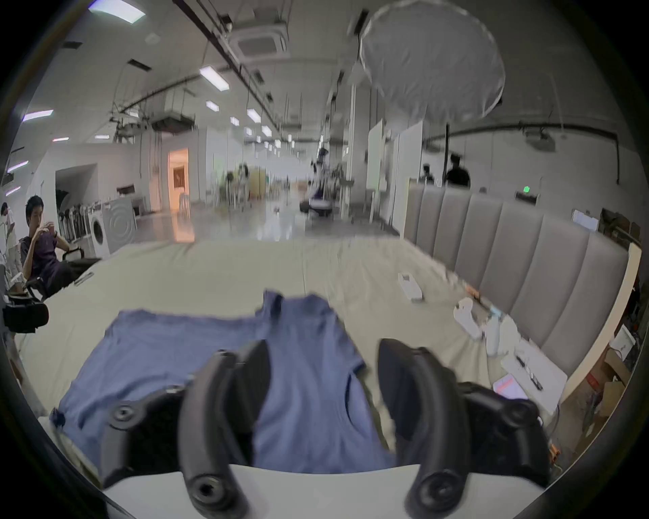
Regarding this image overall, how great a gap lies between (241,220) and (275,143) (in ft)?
12.57

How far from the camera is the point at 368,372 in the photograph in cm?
32.2

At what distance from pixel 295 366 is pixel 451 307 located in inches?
19.02

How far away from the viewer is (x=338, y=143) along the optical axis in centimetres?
619.6

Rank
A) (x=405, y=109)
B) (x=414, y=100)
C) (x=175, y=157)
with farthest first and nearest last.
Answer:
(x=175, y=157) → (x=405, y=109) → (x=414, y=100)

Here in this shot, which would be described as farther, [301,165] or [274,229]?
[301,165]

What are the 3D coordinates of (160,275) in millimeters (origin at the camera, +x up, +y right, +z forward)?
(-68, -703, 621)

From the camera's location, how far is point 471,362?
0.30m

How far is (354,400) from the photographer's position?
0.27 m

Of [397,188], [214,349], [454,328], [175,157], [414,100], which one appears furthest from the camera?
[175,157]

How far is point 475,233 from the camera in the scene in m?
0.56

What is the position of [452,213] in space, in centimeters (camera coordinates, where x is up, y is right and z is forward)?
(19.2, 53.2, 67.3)

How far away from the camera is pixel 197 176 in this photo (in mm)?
5606

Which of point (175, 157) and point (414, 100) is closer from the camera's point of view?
point (414, 100)

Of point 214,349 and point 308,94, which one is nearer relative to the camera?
point 214,349

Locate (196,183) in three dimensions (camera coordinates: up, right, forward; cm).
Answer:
(281.3, -471.9, 567.4)

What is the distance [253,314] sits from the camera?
0.47 metres

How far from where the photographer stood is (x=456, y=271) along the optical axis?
671mm

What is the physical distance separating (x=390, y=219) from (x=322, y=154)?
2040 millimetres

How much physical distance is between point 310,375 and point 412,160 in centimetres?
288.7

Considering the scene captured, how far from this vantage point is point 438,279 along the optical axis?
660mm

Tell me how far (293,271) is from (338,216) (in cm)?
391.4

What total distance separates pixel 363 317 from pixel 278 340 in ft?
0.73
